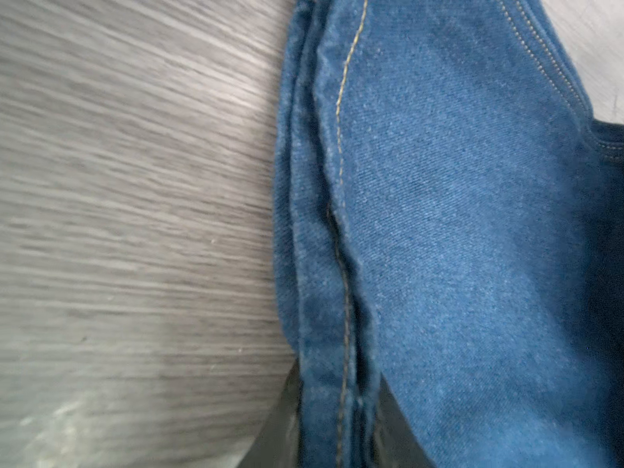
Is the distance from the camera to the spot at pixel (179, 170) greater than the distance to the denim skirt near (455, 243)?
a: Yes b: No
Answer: b
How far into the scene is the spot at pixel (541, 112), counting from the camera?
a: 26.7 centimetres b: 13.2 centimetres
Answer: b
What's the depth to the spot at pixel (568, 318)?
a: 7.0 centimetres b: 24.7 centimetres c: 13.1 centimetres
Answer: c
